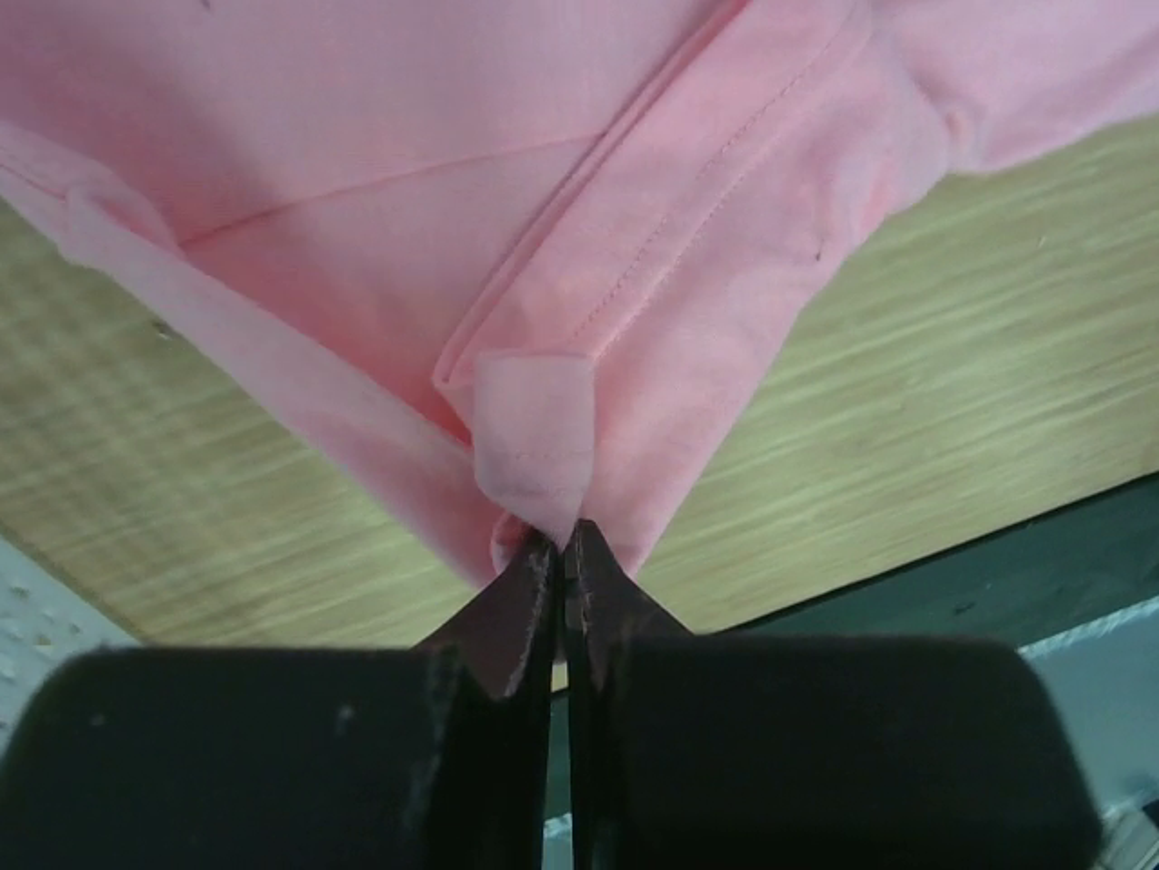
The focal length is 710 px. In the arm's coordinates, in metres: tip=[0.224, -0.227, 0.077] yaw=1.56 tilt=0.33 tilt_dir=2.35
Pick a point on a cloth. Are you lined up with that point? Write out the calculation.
Cloth: at (504, 245)
Spot straight below the gripper: (510, 365)
Gap right in the image ≈ 0.000 m
Gap up in the image ≈ 0.037 m
Image right, in the arm's axes = (cos(yaw), sin(yaw)) = (cos(1.56), sin(1.56)) = (0.011, 1.000)
Image up, in the arm's axes = (-sin(yaw), cos(yaw)) = (-1.000, 0.011)
Move = gap right · image right + gap up · image up = 0.000 · (0.011, 1.000) + 0.037 · (-1.000, 0.011) = (-0.037, 0.000) m
Target = tip + move = (0.224, -0.227) + (-0.037, 0.000) = (0.187, -0.227) m
Distance to move = √((-0.037)² + 0.000²) = 0.037 m
Lined up (within 0.02 m)? 0.037 ≥ 0.02, so no
